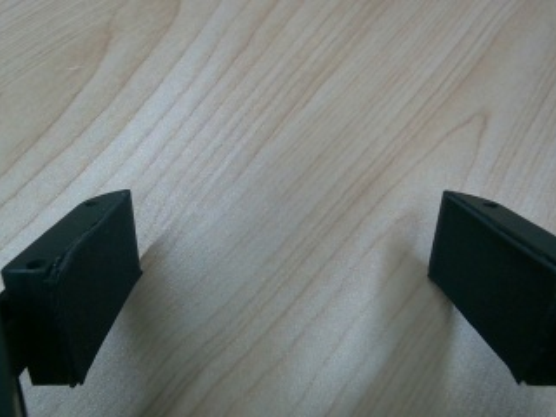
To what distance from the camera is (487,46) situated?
0.151 m

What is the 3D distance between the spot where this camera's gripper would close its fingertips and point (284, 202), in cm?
1.0

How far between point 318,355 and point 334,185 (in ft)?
0.167

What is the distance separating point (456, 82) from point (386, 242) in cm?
7.2

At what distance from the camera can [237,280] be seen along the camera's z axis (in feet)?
0.344

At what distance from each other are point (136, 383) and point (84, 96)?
0.099 metres

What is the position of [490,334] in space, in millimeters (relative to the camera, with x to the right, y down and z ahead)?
(43, 26, 78)

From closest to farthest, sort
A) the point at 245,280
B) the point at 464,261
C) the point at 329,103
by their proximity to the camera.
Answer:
the point at 464,261 → the point at 245,280 → the point at 329,103

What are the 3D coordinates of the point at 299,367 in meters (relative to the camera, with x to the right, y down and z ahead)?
(0.005, 0.040, 0.096)

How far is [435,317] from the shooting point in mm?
104

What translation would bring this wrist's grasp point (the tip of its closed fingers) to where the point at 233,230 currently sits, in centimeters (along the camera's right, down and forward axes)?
(-1.6, -0.1, -0.2)

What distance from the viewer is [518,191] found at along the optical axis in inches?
4.80

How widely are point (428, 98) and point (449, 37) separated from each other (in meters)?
0.033

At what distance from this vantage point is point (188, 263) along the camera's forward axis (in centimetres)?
10.6

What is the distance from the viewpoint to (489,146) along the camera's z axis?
0.425ft

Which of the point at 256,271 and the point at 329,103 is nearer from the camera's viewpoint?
the point at 256,271

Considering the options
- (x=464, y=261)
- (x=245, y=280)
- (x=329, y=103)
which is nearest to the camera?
(x=464, y=261)

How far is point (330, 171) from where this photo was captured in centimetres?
12.2

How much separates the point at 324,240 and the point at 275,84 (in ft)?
0.204

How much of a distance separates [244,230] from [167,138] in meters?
0.043

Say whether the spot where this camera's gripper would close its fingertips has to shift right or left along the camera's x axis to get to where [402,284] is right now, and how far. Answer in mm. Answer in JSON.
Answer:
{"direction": "right", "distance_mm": 32}

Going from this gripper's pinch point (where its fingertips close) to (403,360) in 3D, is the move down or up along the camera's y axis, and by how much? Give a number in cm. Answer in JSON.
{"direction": "down", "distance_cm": 3.1}

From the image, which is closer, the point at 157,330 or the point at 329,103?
the point at 157,330

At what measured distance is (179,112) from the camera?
0.130 meters

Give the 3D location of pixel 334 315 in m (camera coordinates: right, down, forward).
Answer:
(0.015, 0.029, 0.102)

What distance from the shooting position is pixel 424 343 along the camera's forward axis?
101mm
